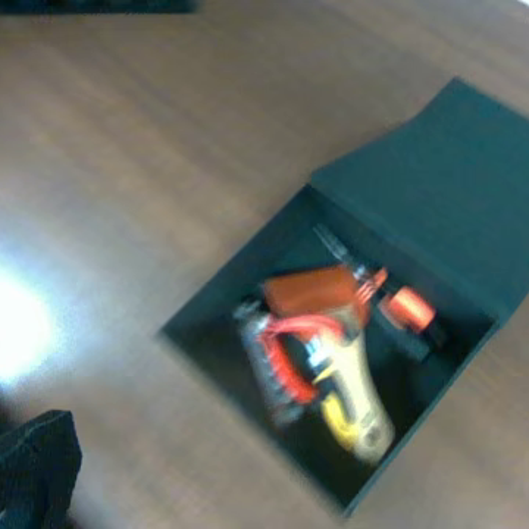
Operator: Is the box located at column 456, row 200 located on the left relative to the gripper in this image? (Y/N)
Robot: N
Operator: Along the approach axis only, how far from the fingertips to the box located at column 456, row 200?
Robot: about 34.0 cm
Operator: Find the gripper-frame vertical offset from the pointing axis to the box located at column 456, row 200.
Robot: down 5.5 cm
